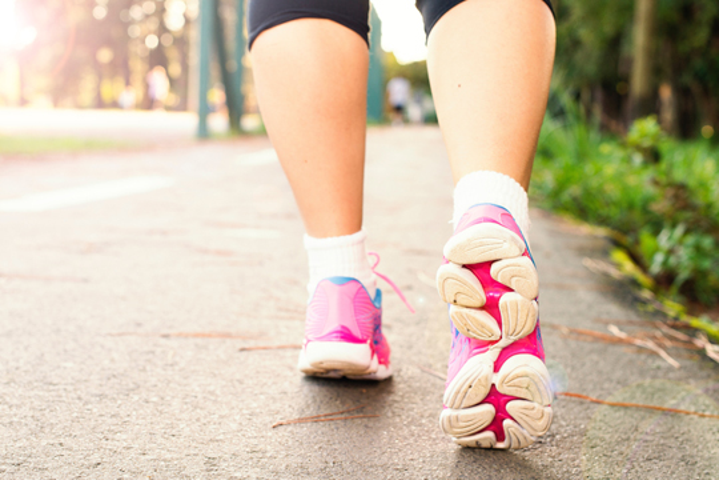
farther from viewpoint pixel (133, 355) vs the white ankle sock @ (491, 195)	Pixel (133, 355)
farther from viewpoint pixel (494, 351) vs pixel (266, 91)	Pixel (266, 91)
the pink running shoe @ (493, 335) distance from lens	38.5 inches
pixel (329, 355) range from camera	43.9 inches
